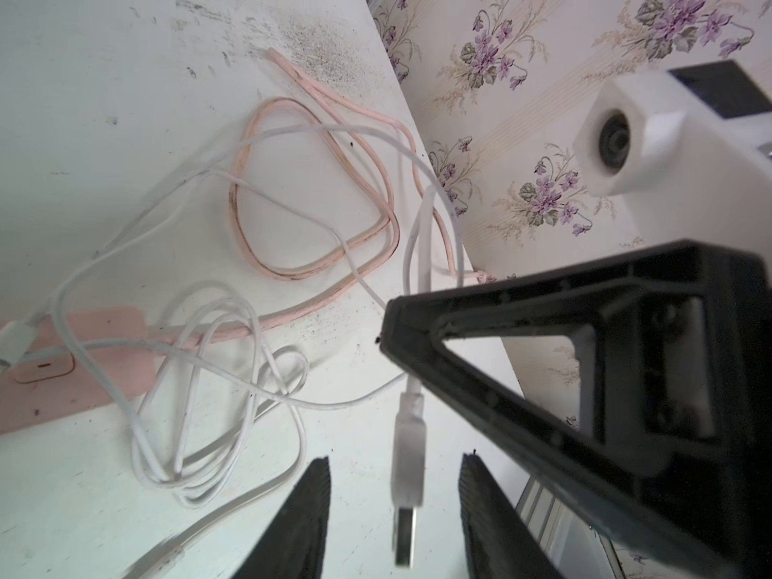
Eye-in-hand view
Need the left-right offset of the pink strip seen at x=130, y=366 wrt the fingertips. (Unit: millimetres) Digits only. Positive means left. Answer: 133
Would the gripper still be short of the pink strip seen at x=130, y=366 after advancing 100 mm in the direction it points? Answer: No
